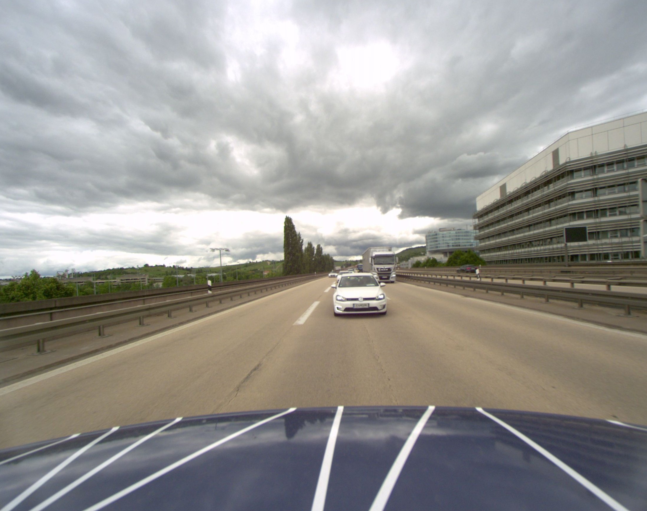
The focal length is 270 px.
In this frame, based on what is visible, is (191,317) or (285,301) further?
(285,301)

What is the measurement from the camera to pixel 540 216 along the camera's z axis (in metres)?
60.6

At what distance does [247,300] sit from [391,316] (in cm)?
995

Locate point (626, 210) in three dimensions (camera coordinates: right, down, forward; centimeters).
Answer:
(5695, -830, 4724)

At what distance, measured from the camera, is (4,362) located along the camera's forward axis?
225 inches

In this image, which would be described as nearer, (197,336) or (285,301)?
(197,336)

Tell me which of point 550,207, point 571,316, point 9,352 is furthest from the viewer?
point 550,207

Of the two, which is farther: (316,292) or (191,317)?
(316,292)

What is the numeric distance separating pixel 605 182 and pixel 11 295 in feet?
302

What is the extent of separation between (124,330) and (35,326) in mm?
2061

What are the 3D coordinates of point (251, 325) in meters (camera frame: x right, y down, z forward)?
(-2.29, 2.28, 8.73)

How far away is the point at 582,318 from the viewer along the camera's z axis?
22.3ft

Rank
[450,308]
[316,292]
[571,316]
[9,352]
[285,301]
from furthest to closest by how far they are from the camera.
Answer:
1. [316,292]
2. [285,301]
3. [450,308]
4. [571,316]
5. [9,352]

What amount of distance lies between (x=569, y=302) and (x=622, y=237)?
61738 mm

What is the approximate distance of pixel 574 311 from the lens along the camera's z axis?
7.65 meters

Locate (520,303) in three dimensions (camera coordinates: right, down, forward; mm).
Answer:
(7781, 1888, 9990)

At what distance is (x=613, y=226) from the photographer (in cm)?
4724

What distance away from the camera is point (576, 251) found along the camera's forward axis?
50213 mm

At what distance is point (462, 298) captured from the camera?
13.1 meters

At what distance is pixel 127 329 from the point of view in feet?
28.2

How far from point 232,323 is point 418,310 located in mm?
6699

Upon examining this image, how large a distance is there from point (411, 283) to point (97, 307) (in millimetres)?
22663

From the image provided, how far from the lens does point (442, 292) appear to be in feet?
53.1
